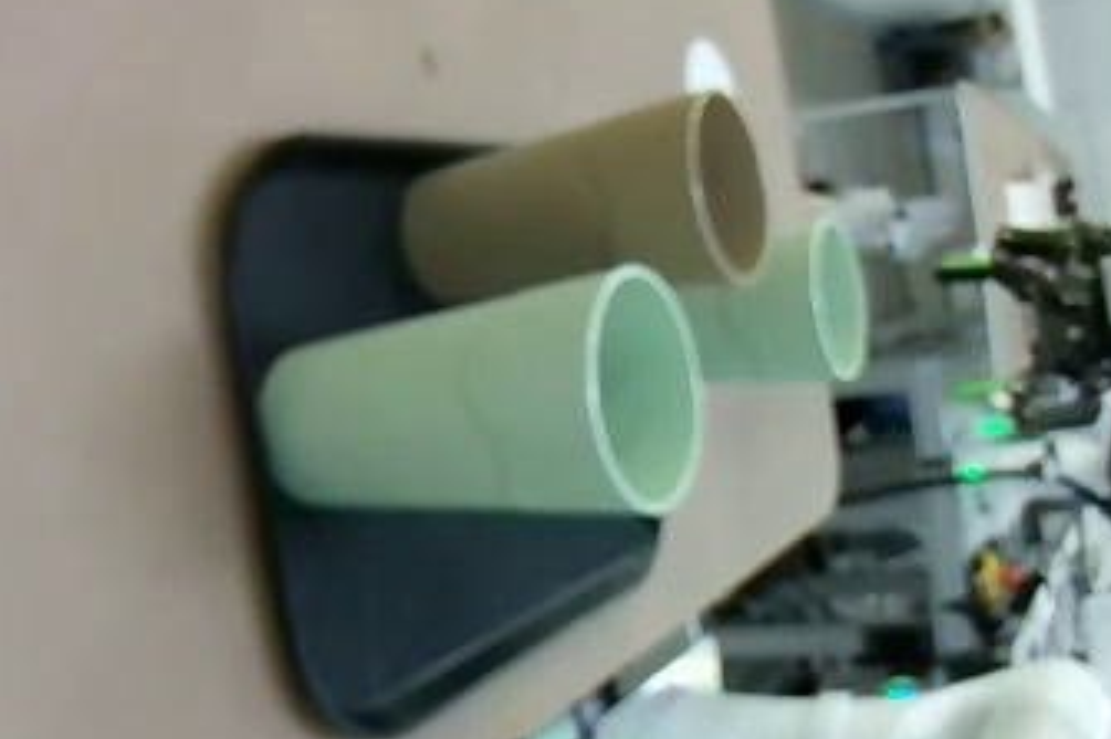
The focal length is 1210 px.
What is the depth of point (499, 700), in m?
0.60
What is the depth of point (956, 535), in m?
2.19
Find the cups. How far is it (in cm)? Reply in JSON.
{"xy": [475, 432], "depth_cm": 41.1}
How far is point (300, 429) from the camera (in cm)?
45.8
